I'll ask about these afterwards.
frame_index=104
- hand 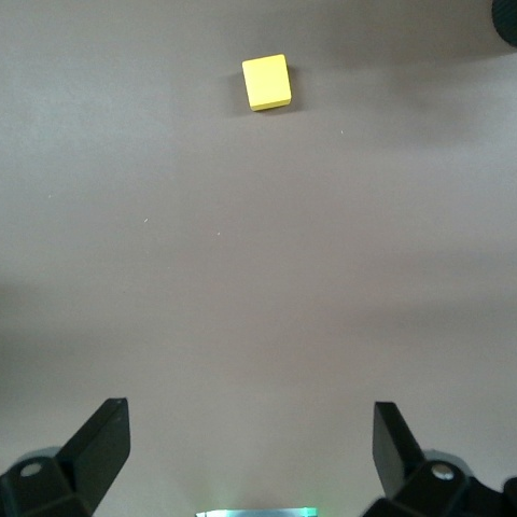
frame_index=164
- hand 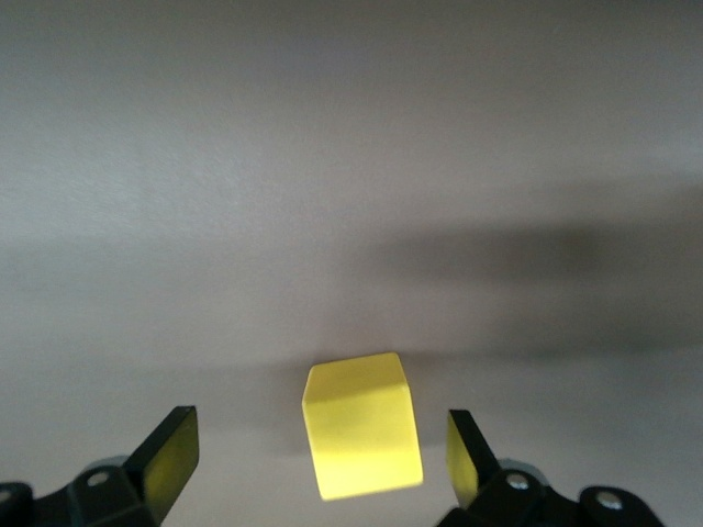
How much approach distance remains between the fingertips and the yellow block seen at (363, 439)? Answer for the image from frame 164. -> Projected onto the approach axis, the distance from the fingertips to the yellow block seen at (363, 439) comes to 26mm.
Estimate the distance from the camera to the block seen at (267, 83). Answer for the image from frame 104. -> The z-distance from the camera to the block seen at (267, 83) is 478mm.
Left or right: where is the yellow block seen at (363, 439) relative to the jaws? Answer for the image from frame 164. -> The side of the gripper that the yellow block seen at (363, 439) is on is the right.
